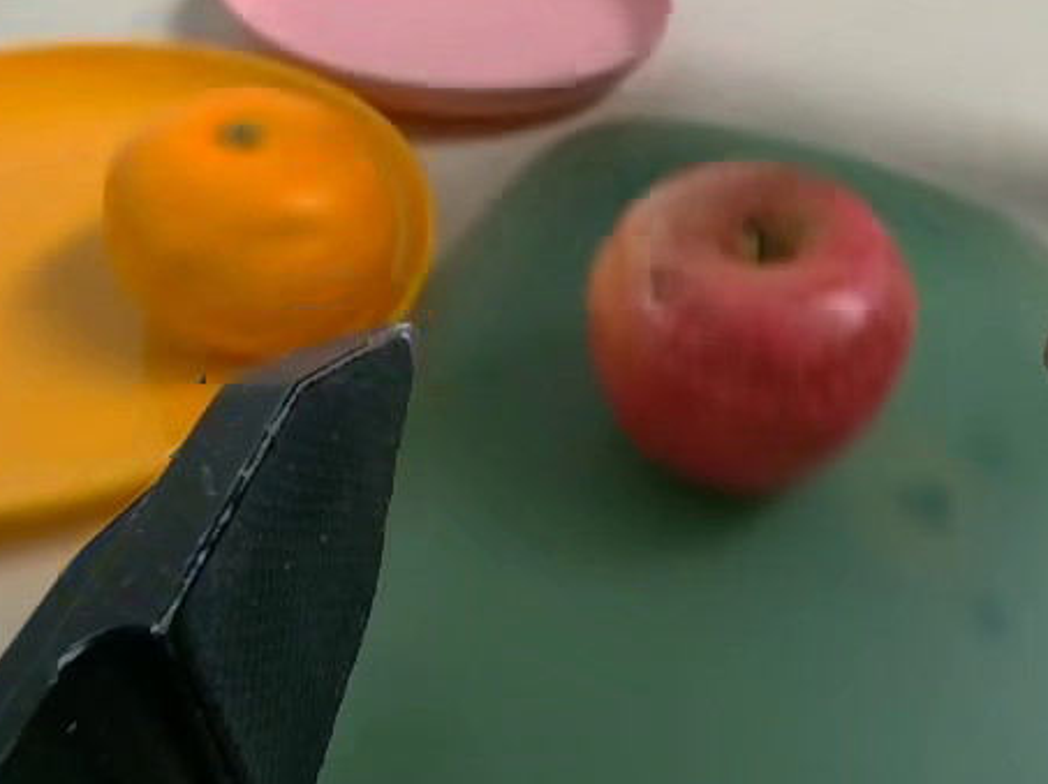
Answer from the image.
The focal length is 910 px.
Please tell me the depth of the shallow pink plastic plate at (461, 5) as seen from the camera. approx. 16.3 inches
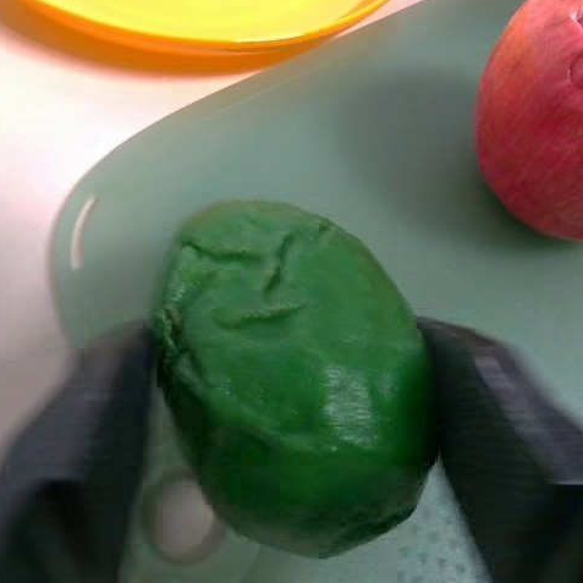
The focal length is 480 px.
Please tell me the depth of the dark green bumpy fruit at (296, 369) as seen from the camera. approx. 3.0 inches
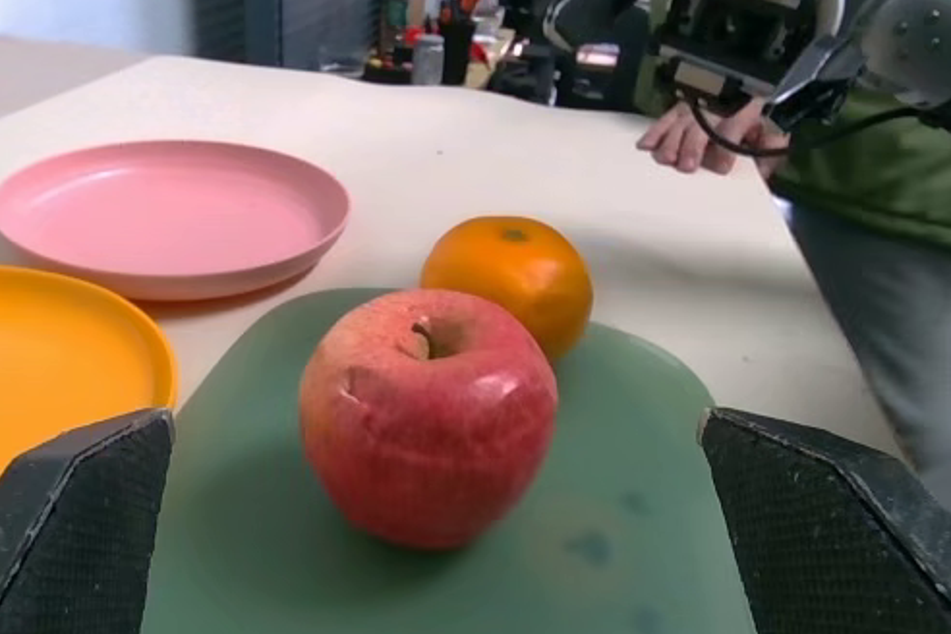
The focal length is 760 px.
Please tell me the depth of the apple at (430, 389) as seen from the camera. approx. 8.0 inches
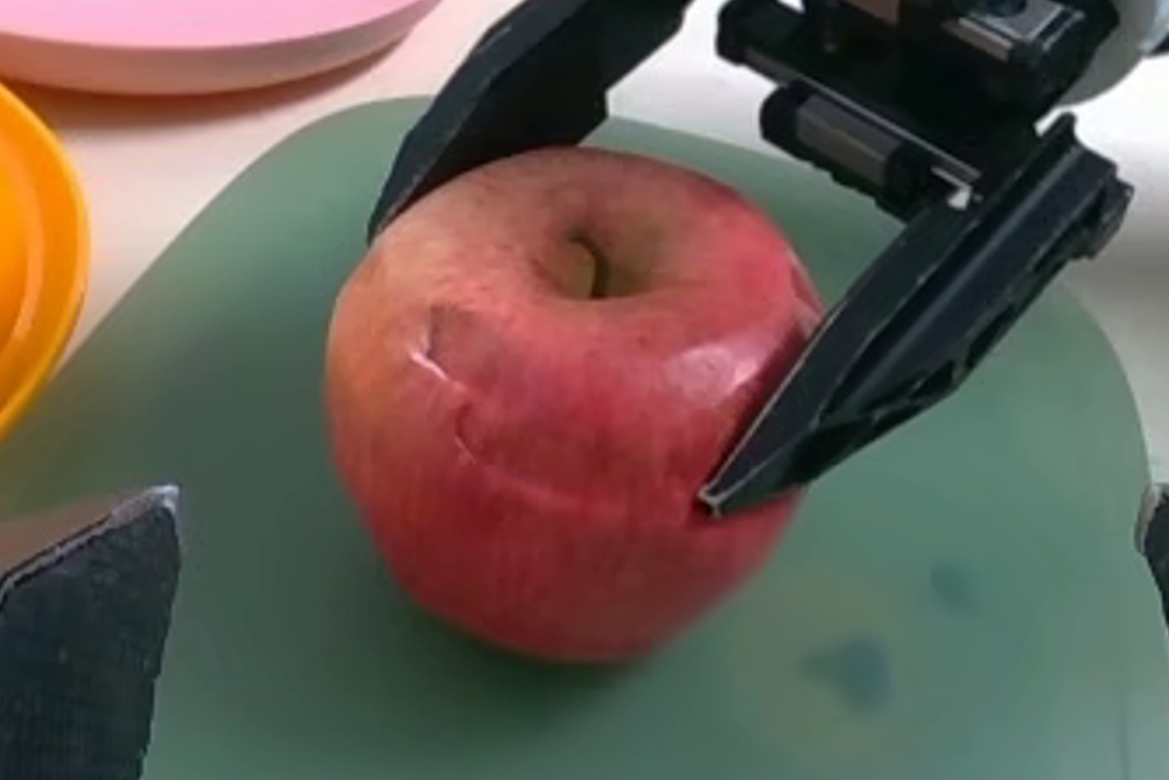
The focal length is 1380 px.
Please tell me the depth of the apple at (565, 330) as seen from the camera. approx. 7.3 inches
